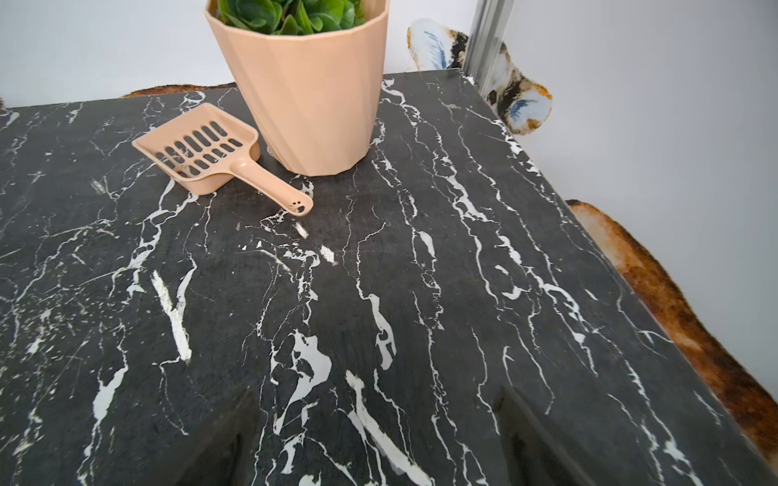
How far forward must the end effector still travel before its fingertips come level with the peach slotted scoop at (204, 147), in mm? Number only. 237
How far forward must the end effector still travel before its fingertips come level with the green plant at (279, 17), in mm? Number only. 158
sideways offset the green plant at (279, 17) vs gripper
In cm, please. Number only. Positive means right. -6.6
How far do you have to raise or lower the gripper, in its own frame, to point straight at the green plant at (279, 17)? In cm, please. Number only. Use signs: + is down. -13.3
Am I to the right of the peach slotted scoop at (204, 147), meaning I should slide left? Yes
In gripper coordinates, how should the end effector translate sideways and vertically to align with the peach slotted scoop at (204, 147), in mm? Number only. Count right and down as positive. (-186, -47)
